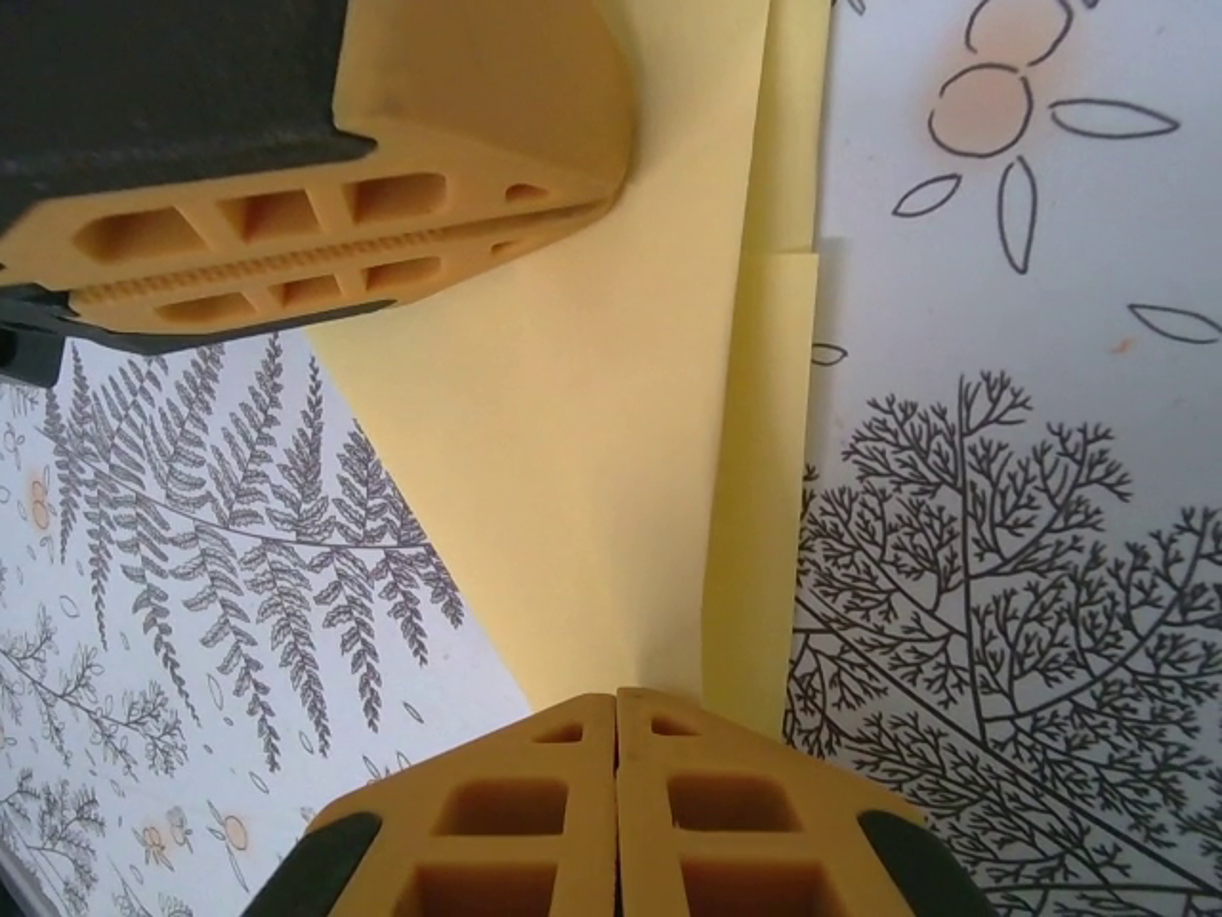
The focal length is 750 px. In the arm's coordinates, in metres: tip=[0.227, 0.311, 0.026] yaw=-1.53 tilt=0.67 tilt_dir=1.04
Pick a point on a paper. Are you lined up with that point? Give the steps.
Paper: at (573, 421)
Spot straight below the gripper: (667, 695)
Offset right in the picture ≈ -0.012 m
Offset up in the picture ≈ 0.039 m
Picture right, in the arm's axes = (cos(yaw), sin(yaw)) = (cos(-1.53), sin(-1.53)) = (0.041, -0.999)
Picture up, in the arm's axes = (-sin(yaw), cos(yaw)) = (0.999, 0.041)
Move = offset right · picture right + offset up · picture up = -0.012 · (0.041, -0.999) + 0.039 · (0.999, 0.041) = (0.038, 0.014) m
Goal = tip + move = (0.227, 0.311) + (0.038, 0.014) = (0.265, 0.325) m
Distance to move = √(0.038² + 0.014²) = 0.040 m
Lined up (within 0.02 m)? 0.040 ≥ 0.02, so no
